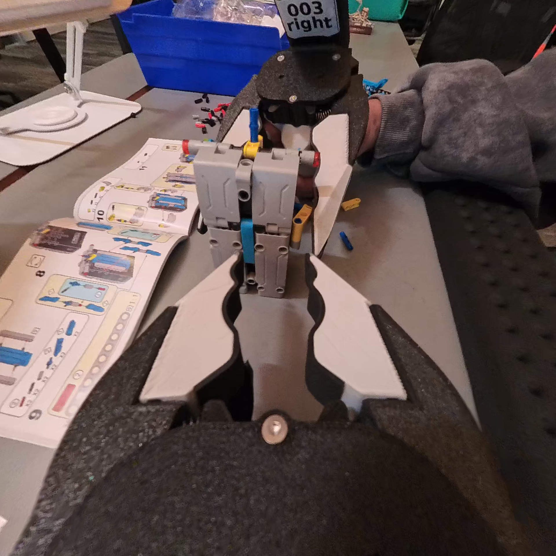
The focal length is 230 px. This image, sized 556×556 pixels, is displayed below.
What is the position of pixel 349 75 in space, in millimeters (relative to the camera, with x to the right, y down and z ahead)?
(51, -143, 164)

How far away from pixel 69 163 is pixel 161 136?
5.08 inches

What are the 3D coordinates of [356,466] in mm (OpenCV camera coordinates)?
(15, 37, 46)

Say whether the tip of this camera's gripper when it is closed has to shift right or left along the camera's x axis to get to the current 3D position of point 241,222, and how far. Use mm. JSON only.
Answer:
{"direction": "left", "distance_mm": 23}

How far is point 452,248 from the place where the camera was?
23.1cm

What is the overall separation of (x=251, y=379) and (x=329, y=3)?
25.1 cm

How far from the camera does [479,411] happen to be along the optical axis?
0.158 metres

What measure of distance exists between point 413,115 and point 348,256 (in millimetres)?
167

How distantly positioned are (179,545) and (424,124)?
1.108ft

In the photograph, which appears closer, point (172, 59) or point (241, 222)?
point (241, 222)

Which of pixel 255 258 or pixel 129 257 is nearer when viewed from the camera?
pixel 255 258

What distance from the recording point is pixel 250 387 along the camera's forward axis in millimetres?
165

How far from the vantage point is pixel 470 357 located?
17.6 cm

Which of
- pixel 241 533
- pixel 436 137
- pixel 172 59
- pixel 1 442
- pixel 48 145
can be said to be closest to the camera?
pixel 241 533

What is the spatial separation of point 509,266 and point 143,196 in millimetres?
371

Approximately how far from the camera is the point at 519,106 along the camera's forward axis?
0.748 ft

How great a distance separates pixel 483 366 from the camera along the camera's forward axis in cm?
16.7

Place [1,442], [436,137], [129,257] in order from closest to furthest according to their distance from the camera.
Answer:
[1,442] < [129,257] < [436,137]

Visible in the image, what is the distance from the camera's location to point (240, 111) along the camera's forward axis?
0.184 metres

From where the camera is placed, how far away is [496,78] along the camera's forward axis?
221 mm

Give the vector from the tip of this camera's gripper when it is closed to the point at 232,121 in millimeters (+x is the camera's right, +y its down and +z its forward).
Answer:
(-36, -108, 30)

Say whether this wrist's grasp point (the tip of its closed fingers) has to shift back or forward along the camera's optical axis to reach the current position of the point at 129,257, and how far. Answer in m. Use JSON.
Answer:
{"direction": "forward", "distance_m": 0.055}

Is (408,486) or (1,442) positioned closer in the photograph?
(408,486)

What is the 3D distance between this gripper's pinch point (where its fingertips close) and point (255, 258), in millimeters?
21

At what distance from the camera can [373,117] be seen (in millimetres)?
245

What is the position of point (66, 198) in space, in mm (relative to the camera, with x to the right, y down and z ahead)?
(-247, -92, 272)

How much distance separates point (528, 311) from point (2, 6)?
545 millimetres
